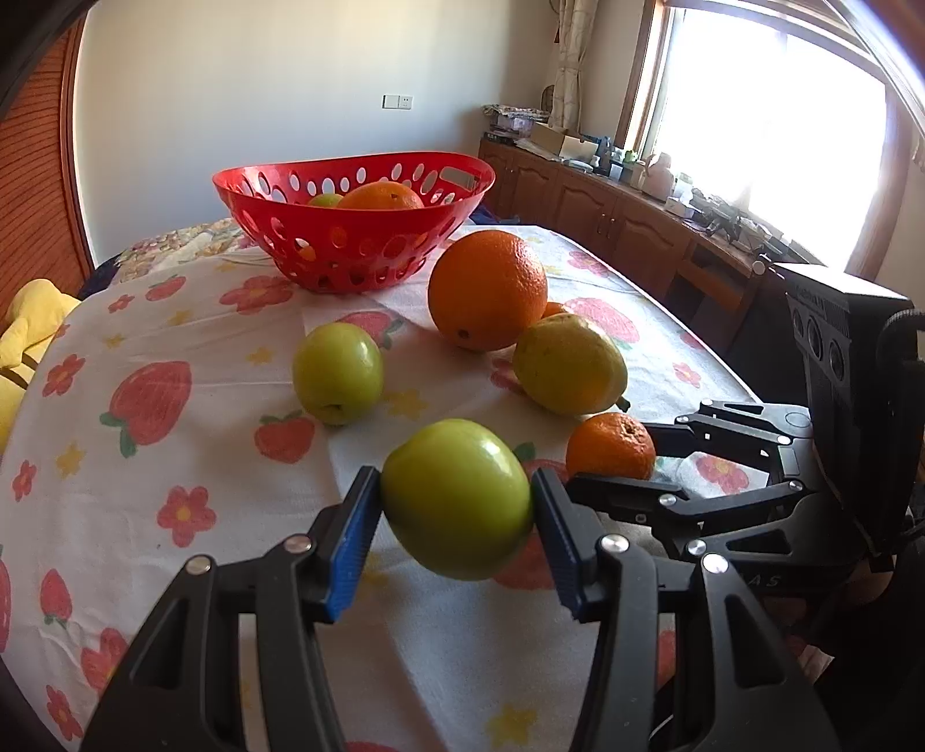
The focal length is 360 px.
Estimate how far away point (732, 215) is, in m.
0.99
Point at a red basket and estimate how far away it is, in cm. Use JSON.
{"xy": [353, 223], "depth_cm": 19.4}
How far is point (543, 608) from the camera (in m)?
0.13
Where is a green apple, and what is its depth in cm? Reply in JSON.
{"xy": [457, 501], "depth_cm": 9.5}
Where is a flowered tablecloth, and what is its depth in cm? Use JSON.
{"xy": [174, 463], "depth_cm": 14.4}
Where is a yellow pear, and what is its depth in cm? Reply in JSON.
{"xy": [570, 365], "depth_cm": 17.9}
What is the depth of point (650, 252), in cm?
120.6
